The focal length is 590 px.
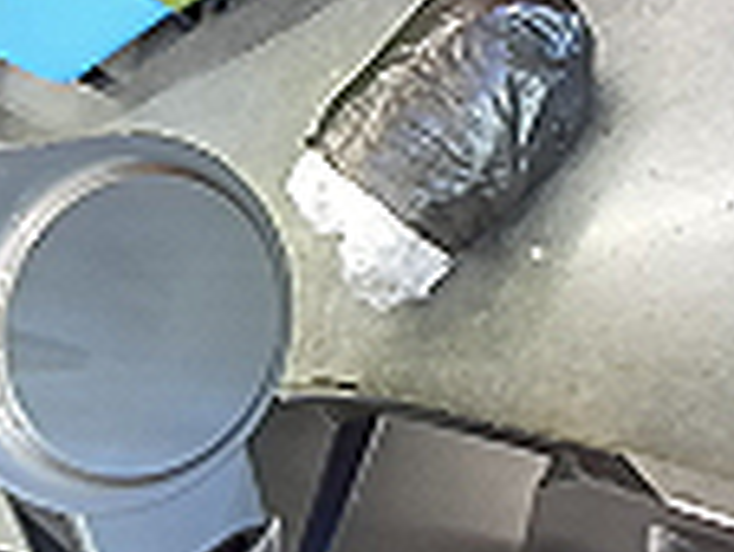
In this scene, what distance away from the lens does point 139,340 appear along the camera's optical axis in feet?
0.73

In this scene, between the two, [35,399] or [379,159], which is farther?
[379,159]

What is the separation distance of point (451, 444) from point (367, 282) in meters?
0.29

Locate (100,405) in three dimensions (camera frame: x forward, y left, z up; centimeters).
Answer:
(21.6, 9.7, -4.7)

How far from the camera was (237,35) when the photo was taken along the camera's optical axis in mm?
1403

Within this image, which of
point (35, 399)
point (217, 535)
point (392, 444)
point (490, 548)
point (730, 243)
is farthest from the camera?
point (730, 243)

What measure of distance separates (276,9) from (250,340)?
124.9cm

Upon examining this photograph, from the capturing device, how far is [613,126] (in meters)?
0.72

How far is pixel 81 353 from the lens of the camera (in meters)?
0.21

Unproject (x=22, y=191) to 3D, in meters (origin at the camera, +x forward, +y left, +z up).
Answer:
(0.210, 0.121, 0.030)

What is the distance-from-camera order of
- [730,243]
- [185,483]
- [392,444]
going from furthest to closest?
[730,243]
[392,444]
[185,483]

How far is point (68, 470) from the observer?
21.4 cm

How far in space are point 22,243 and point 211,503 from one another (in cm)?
13.6

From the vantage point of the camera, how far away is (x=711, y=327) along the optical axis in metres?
0.60

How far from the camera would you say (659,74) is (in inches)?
27.65

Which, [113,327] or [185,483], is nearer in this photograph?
[113,327]

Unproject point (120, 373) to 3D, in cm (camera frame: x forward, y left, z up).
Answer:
(21.8, 9.1, -3.6)

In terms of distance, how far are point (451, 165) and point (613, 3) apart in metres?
0.36

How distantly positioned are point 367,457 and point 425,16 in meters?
0.48

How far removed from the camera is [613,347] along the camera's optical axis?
2.142 ft

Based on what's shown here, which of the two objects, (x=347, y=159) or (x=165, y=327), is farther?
(x=347, y=159)

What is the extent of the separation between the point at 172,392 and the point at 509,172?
52.9cm

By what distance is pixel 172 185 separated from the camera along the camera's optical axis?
0.23 metres
